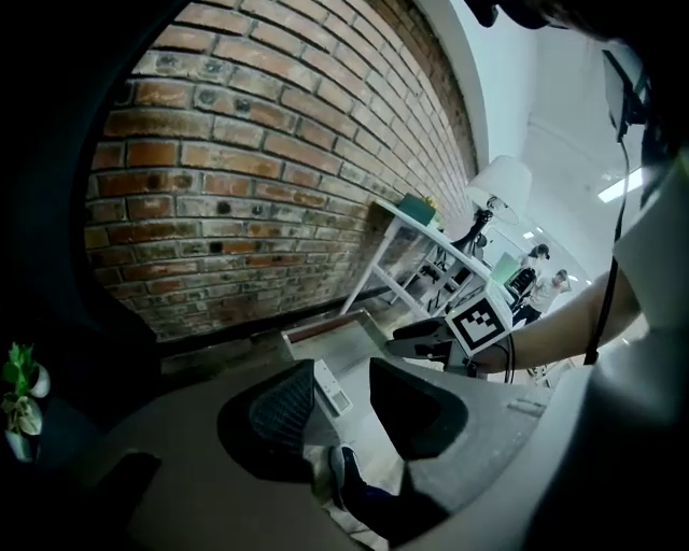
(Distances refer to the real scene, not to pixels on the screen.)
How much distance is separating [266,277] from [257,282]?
0.038 metres

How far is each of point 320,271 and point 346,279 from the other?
24.4 cm

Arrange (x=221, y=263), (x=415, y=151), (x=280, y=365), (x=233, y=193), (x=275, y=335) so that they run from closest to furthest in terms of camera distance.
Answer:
1. (x=280, y=365)
2. (x=233, y=193)
3. (x=221, y=263)
4. (x=415, y=151)
5. (x=275, y=335)

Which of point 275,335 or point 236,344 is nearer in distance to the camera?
point 236,344

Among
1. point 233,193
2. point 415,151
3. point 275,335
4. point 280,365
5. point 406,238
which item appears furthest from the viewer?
point 406,238

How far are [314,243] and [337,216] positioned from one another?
134 mm

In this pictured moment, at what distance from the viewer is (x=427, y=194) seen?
2.872 ft

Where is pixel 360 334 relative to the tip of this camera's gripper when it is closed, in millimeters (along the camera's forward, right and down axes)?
(473, 55, 153)

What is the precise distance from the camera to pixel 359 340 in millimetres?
557

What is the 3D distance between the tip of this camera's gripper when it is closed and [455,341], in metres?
0.167

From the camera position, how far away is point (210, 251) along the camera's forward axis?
0.379 metres

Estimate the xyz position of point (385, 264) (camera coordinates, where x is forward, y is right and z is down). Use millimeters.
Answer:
(1188, 318, -104)

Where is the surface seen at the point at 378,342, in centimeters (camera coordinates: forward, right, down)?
(56.3, 12.8, 23.5)

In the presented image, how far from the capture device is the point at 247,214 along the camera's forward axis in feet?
1.266

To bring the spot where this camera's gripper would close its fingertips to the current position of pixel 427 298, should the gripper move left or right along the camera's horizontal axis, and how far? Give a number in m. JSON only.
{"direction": "right", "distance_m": 0.312}

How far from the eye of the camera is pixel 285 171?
1.219 feet

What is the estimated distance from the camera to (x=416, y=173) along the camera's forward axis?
680 mm

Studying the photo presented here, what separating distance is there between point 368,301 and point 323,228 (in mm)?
909

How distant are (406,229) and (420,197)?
230 mm

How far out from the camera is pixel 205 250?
366 mm

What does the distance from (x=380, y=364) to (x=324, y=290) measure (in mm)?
821

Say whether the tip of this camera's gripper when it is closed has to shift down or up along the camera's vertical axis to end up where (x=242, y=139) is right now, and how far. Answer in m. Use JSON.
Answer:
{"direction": "up", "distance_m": 0.357}

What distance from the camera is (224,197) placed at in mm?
320

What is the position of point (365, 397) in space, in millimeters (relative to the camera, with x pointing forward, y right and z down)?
(400, 63, 338)

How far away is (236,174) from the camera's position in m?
0.303

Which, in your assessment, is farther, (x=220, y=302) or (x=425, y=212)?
(x=425, y=212)

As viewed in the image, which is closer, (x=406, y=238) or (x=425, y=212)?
(x=425, y=212)
